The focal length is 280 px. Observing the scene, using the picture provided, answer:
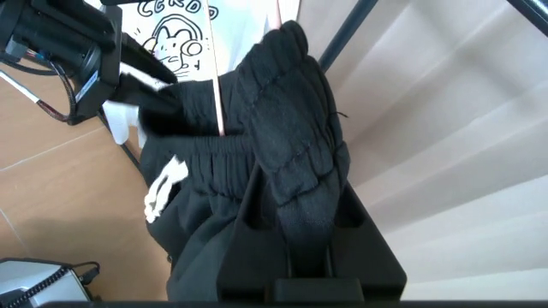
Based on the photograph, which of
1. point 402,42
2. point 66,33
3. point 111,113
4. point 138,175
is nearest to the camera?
point 66,33

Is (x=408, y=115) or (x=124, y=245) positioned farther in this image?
(x=124, y=245)

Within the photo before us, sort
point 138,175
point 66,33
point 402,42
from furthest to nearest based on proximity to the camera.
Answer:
point 138,175
point 402,42
point 66,33

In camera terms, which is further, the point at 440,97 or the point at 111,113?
the point at 111,113

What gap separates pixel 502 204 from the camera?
0.572 metres

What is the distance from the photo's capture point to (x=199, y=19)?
0.600 meters

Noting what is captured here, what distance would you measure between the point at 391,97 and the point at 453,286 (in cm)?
60.7

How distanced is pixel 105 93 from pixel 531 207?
74.3 centimetres

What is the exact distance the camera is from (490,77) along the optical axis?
0.461m

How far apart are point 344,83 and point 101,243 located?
100.7 cm

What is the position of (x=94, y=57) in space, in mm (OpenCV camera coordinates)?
(-174, -95, 269)

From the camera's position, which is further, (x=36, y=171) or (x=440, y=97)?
(x=36, y=171)

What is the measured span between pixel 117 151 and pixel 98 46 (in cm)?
106.4

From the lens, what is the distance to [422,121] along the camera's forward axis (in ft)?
1.969

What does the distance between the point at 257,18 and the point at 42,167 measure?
103.7cm

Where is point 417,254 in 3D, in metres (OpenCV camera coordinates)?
(0.448, 0.310, 0.831)

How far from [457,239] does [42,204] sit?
53.55 inches

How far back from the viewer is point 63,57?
0.866 ft

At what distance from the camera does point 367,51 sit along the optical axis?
1.933 ft

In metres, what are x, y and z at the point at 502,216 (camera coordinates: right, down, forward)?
(0.503, 0.138, 0.586)

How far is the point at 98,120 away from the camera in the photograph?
1.234 meters

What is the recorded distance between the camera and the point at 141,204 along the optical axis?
3.685 ft

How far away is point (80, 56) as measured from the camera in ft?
0.885
